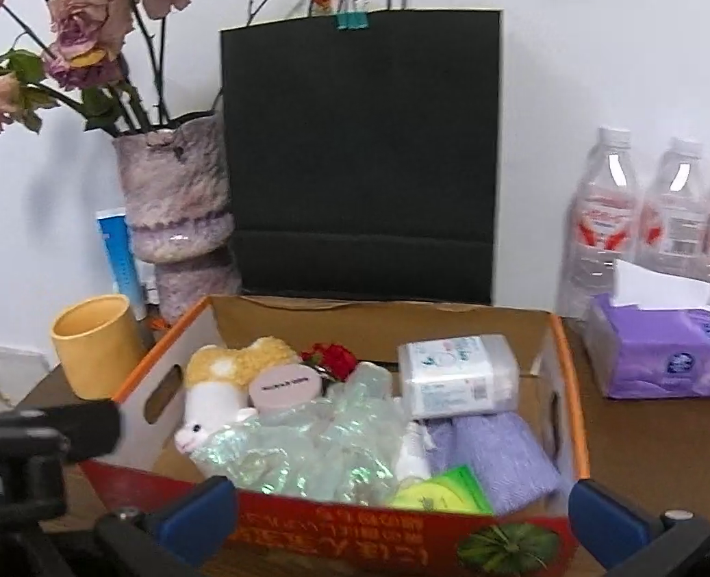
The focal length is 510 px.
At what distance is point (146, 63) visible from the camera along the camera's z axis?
0.56 m

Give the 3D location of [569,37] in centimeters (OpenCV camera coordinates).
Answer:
(20.5, -26.1, 43.6)

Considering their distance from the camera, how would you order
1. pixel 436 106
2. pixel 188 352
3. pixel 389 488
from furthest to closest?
pixel 188 352 → pixel 436 106 → pixel 389 488

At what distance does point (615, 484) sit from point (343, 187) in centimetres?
33.2

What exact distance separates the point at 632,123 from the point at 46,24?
0.78 m

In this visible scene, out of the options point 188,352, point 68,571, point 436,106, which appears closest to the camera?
point 68,571

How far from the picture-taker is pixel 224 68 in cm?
43.2

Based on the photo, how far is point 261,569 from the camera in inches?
11.32

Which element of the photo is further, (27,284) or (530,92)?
(27,284)

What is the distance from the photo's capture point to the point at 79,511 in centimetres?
33.6

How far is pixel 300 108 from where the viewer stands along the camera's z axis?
42.8cm

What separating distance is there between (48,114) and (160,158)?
13.51 inches

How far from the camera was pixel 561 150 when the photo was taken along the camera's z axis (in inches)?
19.30

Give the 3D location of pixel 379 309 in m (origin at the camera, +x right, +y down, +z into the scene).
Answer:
(0.022, 0.018, 0.452)

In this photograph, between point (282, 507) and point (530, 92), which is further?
point (530, 92)

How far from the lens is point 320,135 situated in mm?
434

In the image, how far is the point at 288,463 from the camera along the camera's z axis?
0.997 ft

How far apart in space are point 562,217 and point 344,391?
1.048 feet

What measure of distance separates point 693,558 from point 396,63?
40.1 cm

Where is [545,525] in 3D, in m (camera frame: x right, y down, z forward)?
(0.097, 0.120, 0.228)

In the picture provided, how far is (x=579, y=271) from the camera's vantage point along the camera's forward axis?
19.32 inches

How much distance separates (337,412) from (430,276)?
0.17 meters

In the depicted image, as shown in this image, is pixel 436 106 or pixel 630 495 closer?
pixel 630 495
